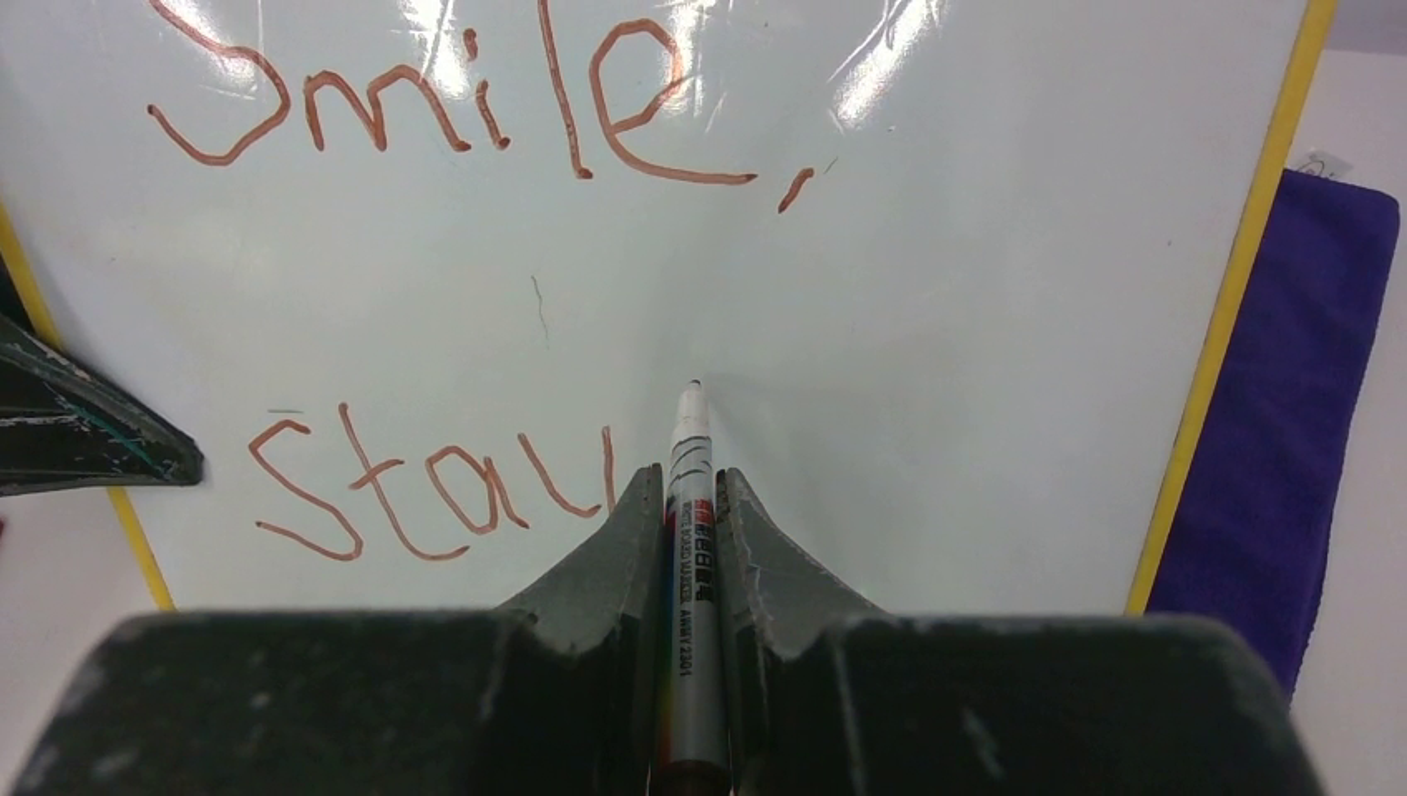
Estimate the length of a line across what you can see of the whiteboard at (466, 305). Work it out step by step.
Actual size ≈ 36.3 cm
Opposite edges: (48, 305), (1213, 305)
Size in pixels = 1213 - 48 = 1165 px
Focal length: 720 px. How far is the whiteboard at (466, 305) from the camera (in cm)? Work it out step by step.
Depth = focal length × actual size / size in pixels = 720 × 36.3 / 1165 = 22.4 cm
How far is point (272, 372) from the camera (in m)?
0.237
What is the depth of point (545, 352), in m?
0.228
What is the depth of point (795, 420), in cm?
23.3
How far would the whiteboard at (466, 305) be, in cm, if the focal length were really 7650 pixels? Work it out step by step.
Depth = focal length × actual size / size in pixels = 7650 × 36.3 / 1165 = 238.4 cm
